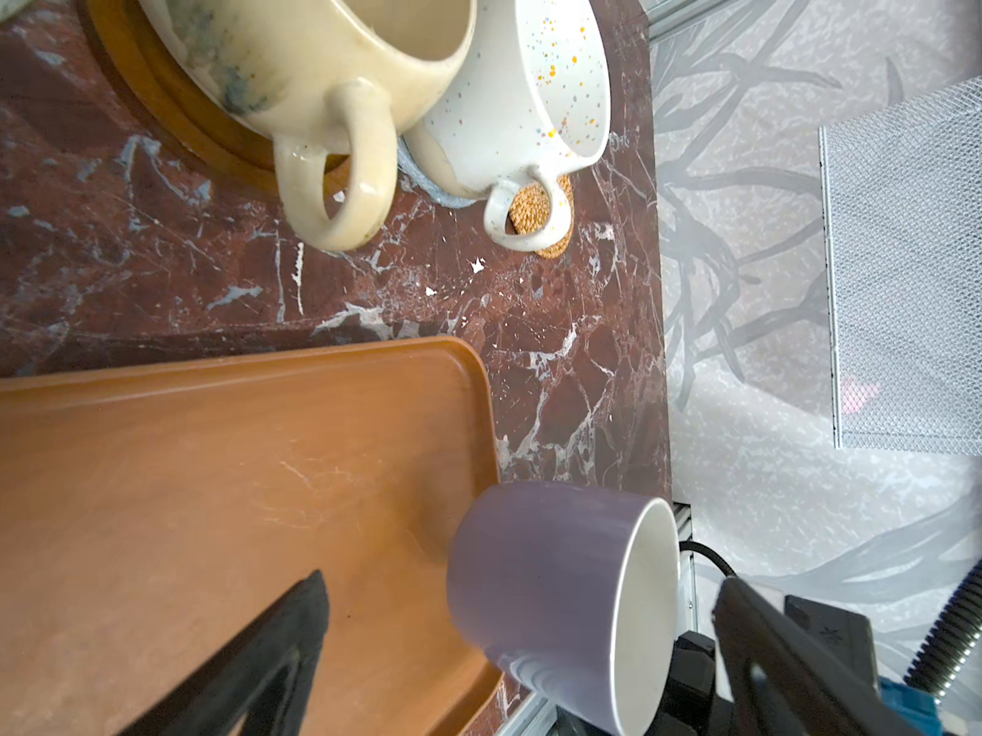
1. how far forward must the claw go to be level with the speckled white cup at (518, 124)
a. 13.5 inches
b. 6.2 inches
b.
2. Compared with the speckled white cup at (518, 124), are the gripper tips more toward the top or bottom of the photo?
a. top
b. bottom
b.
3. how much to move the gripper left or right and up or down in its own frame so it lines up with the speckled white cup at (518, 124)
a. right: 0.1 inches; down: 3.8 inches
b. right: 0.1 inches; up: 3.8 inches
b.
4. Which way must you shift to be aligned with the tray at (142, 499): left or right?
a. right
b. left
b.
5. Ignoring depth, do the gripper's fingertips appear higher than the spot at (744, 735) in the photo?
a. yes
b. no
a.
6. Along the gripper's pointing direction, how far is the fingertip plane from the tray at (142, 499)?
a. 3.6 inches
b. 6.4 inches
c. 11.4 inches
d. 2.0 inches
d.
